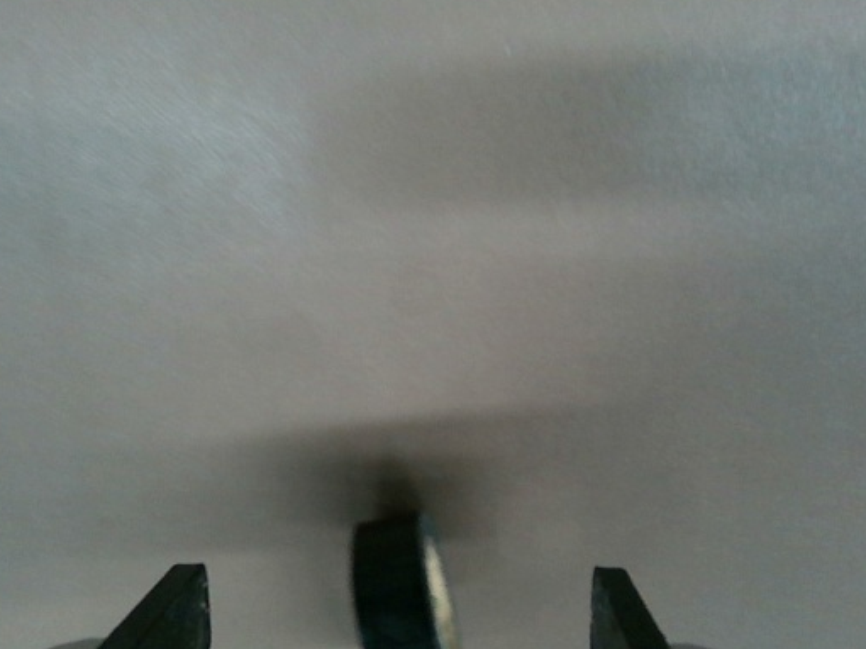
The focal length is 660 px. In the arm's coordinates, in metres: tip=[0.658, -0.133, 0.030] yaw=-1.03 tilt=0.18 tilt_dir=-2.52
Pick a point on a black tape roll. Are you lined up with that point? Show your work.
Black tape roll: pixel (407, 619)
Where the gripper would land: (399, 609)
Gap right in the image ≈ 0.002 m
Gap up in the image ≈ 0.003 m
Image right, in the arm's axes = (cos(yaw), sin(yaw)) = (cos(-1.03), sin(-1.03)) = (0.515, -0.857)
Image up, in the arm's axes = (-sin(yaw), cos(yaw)) = (0.857, 0.515)
Move = gap right × image right + gap up × image up = 0.002 × (0.515, -0.857) + 0.003 × (0.857, 0.515) = (0.004, 0.000) m
New position = tip + move = (0.658, -0.133) + (0.004, 0.000) = (0.662, -0.133) m
Distance to move = √(0.004² + 0.000²) = 0.004 m
Lined up (within 0.02 m)? 0.004 < 0.02, so yes
